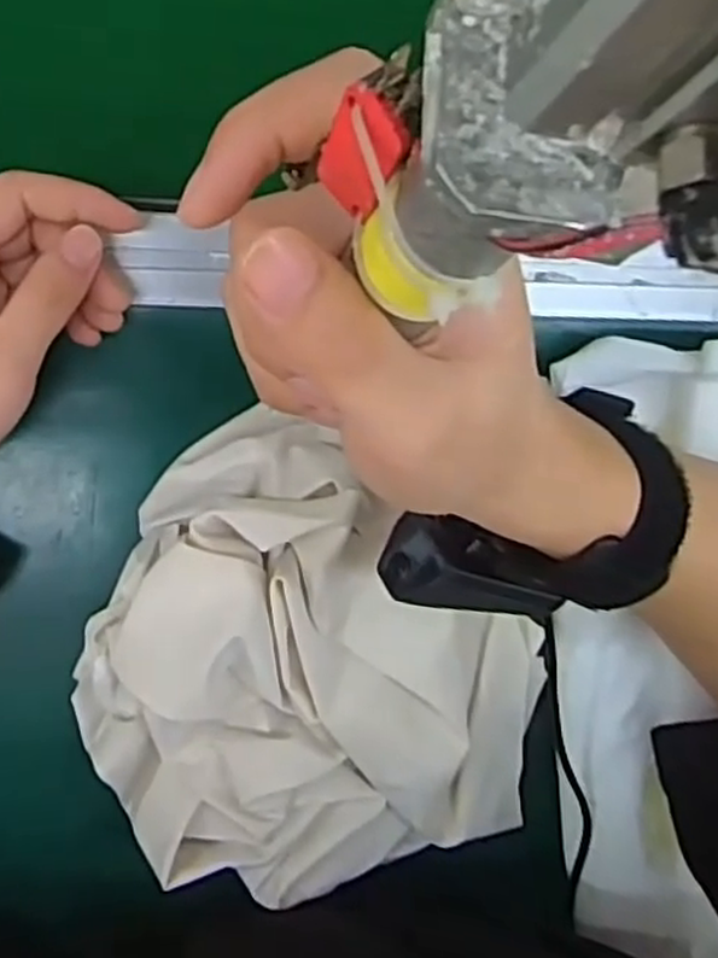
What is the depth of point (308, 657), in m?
0.37
